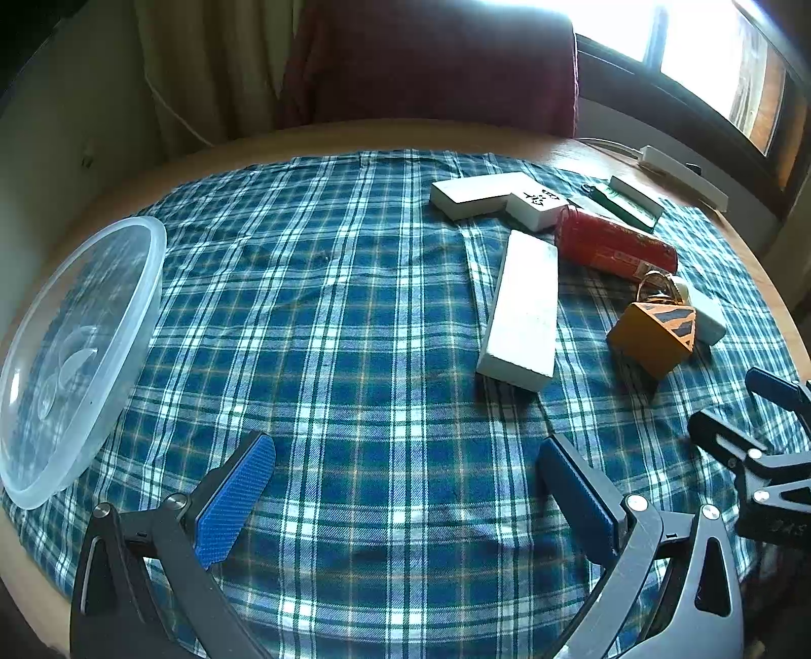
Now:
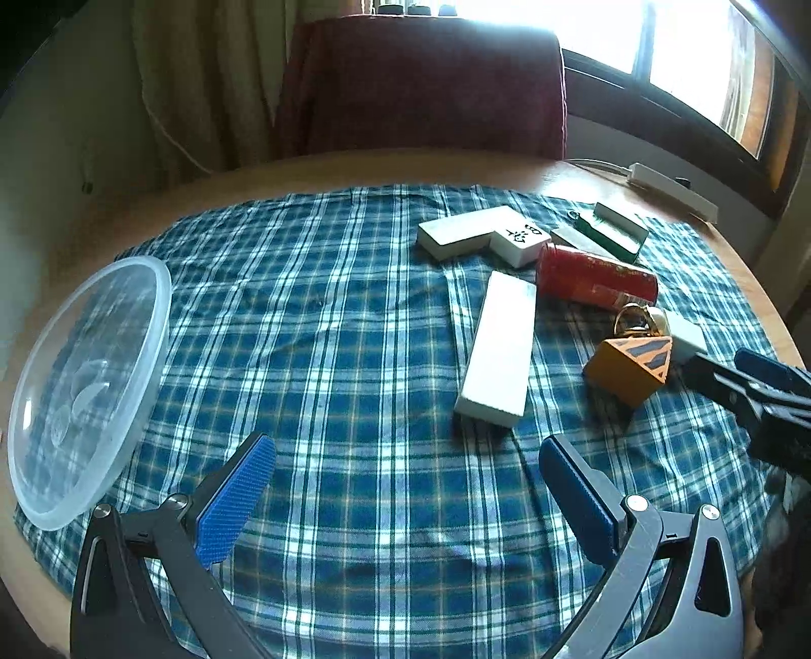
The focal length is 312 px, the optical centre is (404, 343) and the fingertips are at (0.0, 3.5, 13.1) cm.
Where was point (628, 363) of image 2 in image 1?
[655, 327]
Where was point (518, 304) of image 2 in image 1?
[540, 264]
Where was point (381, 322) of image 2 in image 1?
[393, 277]
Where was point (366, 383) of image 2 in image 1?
[377, 341]
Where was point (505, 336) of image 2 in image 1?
[528, 296]
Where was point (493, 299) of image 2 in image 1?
[515, 257]
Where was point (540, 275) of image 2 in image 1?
[559, 238]
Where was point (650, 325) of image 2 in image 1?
[673, 294]
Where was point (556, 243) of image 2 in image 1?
[575, 207]
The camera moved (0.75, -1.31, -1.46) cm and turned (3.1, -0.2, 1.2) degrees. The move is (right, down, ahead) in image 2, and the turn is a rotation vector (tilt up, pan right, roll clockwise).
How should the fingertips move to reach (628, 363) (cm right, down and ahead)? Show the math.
In image 1: (655, 327)
Lens distortion: too large to triangulate
Depth by eye ≈ 12.5 cm
Right of the camera ≈ 11.1 cm
Down from the camera ≈ 1.0 cm
From the fingertips = (right, down, depth) - fingertips = (11.1, 1.0, 12.5) - (0.0, 3.5, 13.1) = (11.1, -2.5, -0.6) cm
If I closed now, would that point be between the fingertips? no
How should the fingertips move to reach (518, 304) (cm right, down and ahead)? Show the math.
In image 1: (540, 264)
Lens distortion: too large to triangulate
Depth by eye ≈ 16.3 cm
Right of the camera ≈ 6.3 cm
Down from the camera ≈ -2.2 cm
From the fingertips = (right, down, depth) - fingertips = (6.3, -2.2, 16.3) - (0.0, 3.5, 13.1) = (6.3, -5.7, 3.2) cm
If I closed now, would that point be between the fingertips? no
